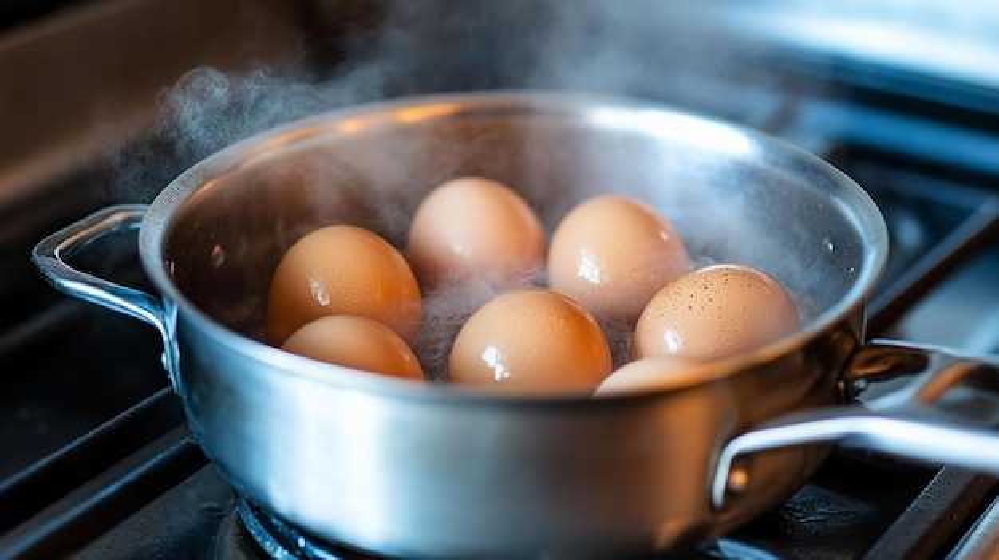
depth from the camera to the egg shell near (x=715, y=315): 56.4 centimeters
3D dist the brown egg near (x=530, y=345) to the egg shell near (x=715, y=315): 5.9 centimeters
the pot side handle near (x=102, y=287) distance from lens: 56.0 centimeters
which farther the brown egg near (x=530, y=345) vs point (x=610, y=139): Point (x=610, y=139)
